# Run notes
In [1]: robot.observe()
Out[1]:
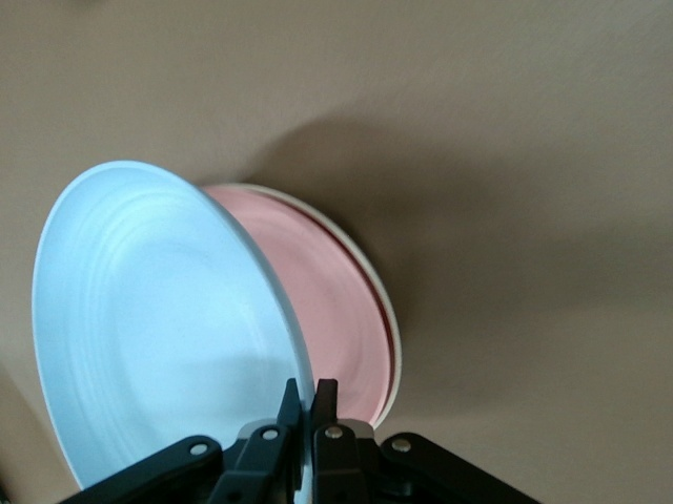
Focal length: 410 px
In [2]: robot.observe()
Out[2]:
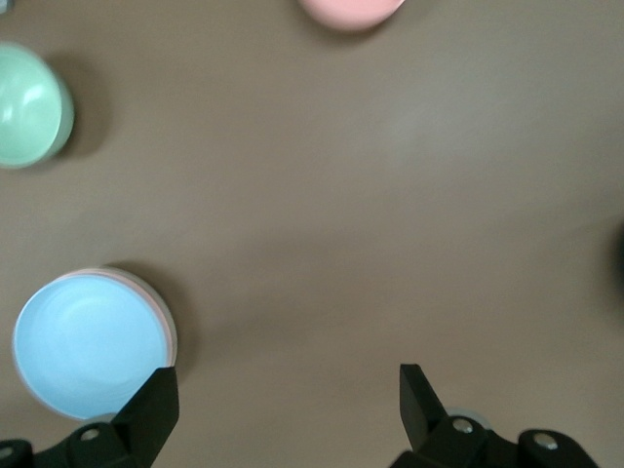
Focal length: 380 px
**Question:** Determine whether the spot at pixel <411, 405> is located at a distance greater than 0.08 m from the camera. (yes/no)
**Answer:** Yes.

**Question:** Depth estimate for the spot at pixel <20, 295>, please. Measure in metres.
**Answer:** ~0.527 m.

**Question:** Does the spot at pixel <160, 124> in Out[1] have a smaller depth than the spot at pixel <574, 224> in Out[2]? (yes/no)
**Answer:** Yes.

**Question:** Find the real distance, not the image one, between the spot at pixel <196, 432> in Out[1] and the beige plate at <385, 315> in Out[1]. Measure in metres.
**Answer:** ~0.129 m.

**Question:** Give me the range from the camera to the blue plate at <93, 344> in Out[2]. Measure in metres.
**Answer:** ~0.496 m.

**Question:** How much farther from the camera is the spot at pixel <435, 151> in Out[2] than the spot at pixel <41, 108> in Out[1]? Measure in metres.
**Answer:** 0.137 m.

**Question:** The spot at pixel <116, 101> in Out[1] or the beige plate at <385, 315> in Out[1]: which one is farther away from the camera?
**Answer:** The spot at pixel <116, 101> in Out[1].

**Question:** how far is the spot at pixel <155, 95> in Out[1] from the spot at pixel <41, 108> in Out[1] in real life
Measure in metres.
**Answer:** ~0.127 m.

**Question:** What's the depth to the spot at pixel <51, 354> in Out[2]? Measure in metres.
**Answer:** ~0.492 m.

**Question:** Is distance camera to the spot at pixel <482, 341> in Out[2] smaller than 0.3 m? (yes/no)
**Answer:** No.

